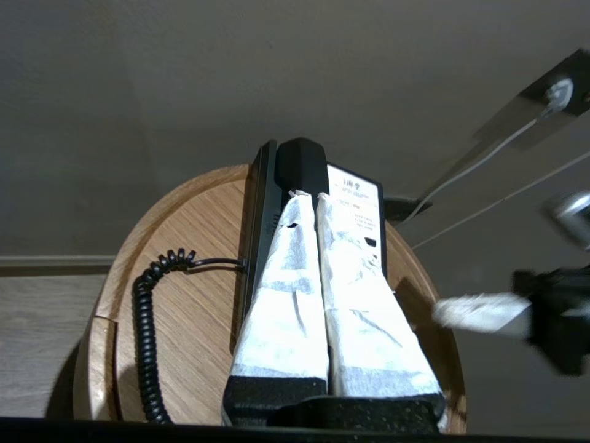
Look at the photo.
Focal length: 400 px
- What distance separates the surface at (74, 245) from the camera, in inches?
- I'd say 29.1 in.
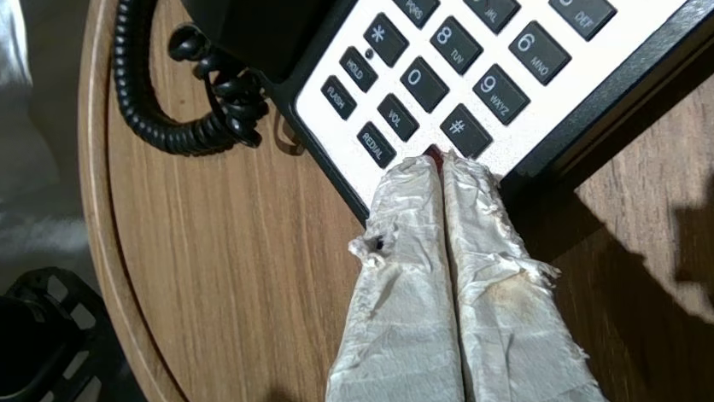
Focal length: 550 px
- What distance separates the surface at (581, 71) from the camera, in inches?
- I'd say 5.7 in.
